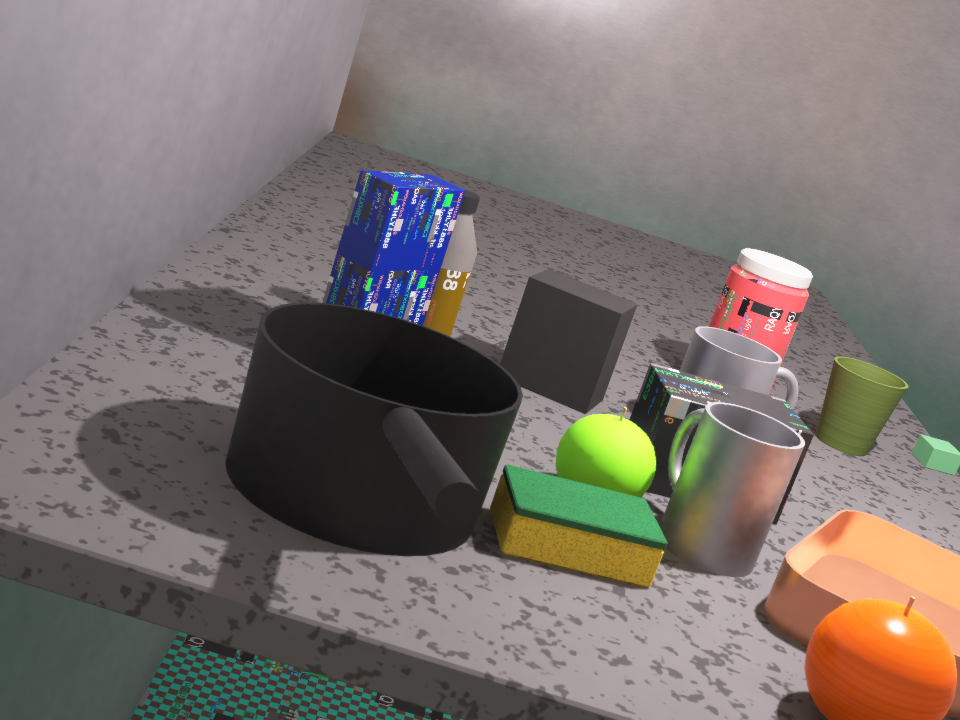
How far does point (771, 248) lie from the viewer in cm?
342.5

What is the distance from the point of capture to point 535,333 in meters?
1.19

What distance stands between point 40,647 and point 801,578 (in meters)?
0.67

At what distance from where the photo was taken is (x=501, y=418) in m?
0.83

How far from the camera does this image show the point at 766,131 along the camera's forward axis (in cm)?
333.5

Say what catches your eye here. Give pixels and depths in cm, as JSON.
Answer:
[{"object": "pot", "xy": [346, 435], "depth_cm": 79.1}]

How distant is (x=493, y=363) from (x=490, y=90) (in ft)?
8.09

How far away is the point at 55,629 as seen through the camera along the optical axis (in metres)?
1.24

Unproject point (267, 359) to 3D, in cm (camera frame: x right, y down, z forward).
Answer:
(-12.5, 0.0, 81.7)

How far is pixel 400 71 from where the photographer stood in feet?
10.75

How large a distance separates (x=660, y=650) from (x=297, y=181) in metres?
1.01

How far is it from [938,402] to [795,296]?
2418 millimetres

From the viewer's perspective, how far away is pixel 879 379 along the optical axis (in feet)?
4.43

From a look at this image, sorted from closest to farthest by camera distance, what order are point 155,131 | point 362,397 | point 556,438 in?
1. point 362,397
2. point 155,131
3. point 556,438

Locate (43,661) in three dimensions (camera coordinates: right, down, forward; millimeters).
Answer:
(-387, 267, 1228)

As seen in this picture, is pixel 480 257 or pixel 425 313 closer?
pixel 425 313

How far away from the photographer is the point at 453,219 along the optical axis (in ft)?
3.60

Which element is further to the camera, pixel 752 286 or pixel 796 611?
pixel 752 286
